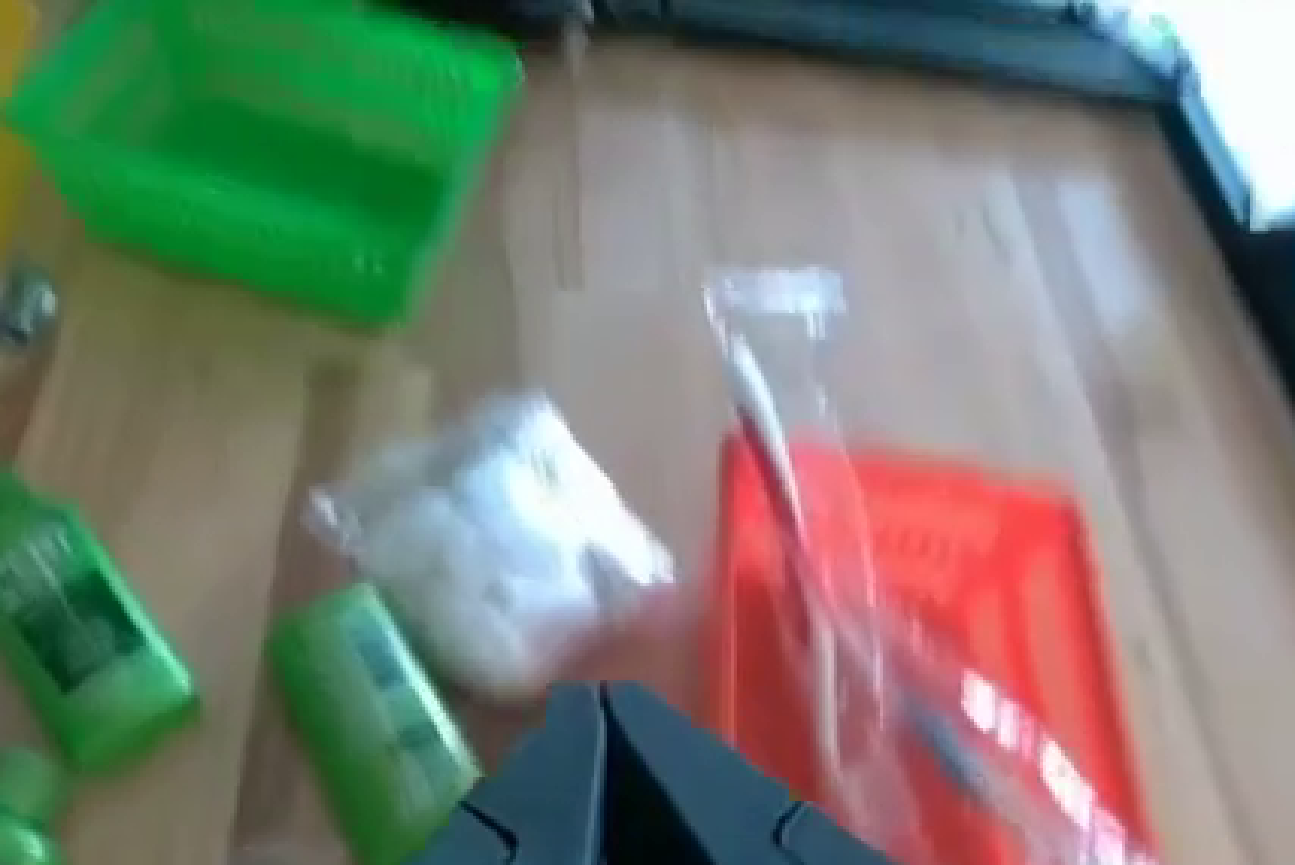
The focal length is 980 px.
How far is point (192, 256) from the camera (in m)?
0.354
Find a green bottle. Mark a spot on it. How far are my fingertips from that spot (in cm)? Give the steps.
Where the fingertips would meet: at (610, 711), depth ≈ 10.9 cm
Green bottle: at (371, 723), depth ≈ 25.9 cm
Ahead = object depth - fingertip depth = 25.9 - 10.9 = 15.0 cm
Right of the fingertips ≈ -4.9 cm
Down from the fingertips ≈ 2.9 cm
Straight-line distance = √(ahead² + right² + down²) = √(15.0² + (-4.9)² + 2.9²) = 16.0 cm
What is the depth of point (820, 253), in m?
0.419
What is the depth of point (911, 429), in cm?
37.5
